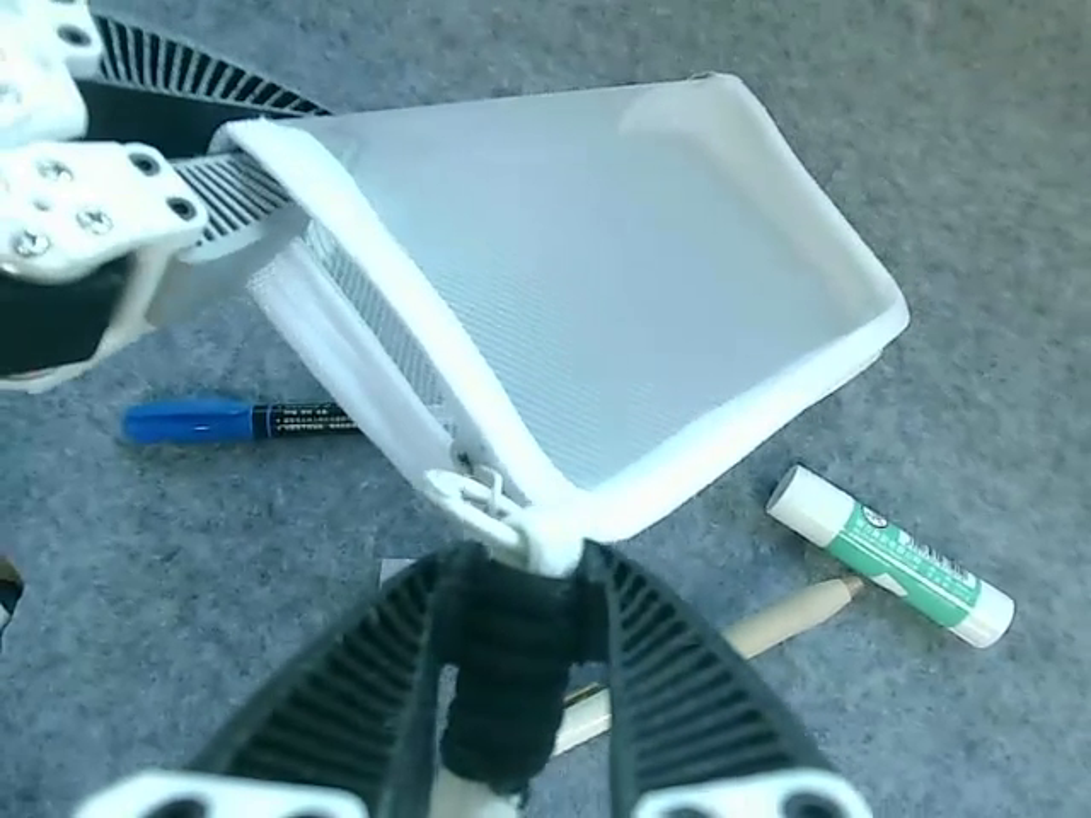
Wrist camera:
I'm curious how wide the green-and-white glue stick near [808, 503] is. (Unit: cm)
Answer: around 2 cm
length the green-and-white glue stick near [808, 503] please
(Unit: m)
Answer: around 0.08 m
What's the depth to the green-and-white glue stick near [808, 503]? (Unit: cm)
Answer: around 25 cm
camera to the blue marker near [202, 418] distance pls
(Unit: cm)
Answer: around 24 cm
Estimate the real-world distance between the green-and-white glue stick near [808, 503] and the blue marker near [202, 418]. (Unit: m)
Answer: around 0.20 m
